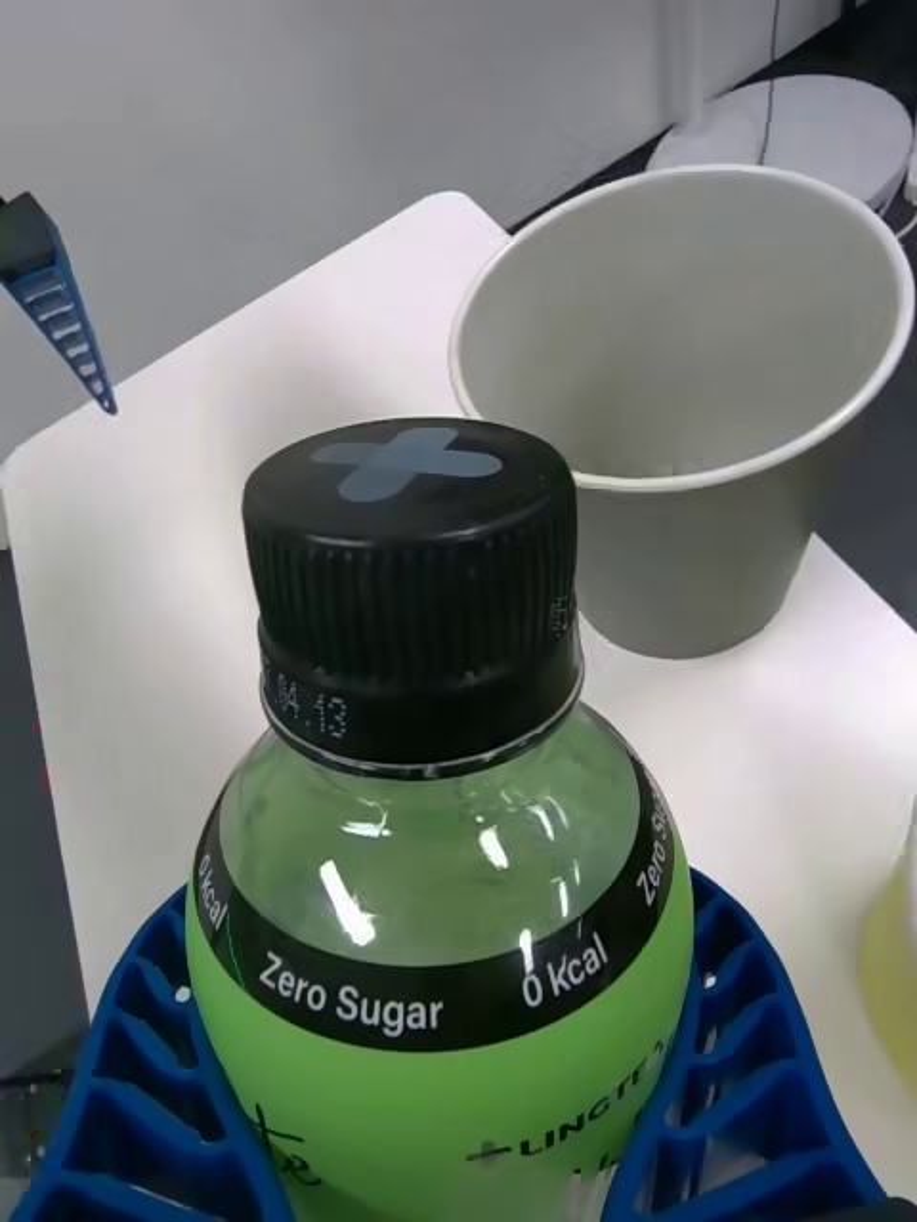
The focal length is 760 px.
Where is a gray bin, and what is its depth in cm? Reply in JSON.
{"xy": [690, 384], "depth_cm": 50.0}
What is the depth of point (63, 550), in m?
0.735
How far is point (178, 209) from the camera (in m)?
1.508
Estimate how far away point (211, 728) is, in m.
0.590
